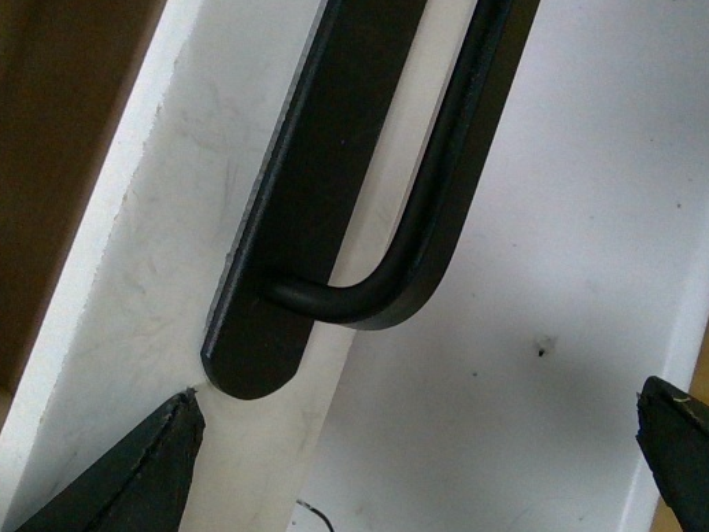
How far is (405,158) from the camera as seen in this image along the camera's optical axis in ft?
0.406

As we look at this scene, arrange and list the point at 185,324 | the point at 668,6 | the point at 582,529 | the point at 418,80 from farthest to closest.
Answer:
the point at 668,6
the point at 582,529
the point at 418,80
the point at 185,324

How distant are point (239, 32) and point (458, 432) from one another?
21.0 cm

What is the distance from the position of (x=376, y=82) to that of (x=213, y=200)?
0.042 m

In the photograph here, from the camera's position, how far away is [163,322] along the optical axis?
3.62 inches

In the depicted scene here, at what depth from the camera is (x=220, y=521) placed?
11.1 cm

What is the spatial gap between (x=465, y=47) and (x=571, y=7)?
0.742 feet

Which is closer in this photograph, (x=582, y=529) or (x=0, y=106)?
(x=582, y=529)

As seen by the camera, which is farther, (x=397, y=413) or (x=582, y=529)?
(x=397, y=413)

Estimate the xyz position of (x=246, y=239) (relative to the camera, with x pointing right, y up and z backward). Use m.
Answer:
(-0.019, 0.005, -0.098)

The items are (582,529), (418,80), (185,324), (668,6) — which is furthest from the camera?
(668,6)

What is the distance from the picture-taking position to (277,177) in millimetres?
99

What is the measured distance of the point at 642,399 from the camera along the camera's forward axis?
0.333ft

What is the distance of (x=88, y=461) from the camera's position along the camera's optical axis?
0.088 metres

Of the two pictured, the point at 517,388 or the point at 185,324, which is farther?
the point at 517,388

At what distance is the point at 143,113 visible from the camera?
0.278ft

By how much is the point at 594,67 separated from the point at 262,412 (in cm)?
23.5

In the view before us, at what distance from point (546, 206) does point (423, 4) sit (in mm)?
163

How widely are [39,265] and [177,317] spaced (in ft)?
0.585

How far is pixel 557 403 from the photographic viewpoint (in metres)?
0.234

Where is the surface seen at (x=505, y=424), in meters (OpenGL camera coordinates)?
(0.067, -0.070, -0.243)

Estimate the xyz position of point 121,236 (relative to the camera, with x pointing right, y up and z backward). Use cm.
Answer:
(-3.6, 0.5, -8.4)

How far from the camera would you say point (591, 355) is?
9.12 inches
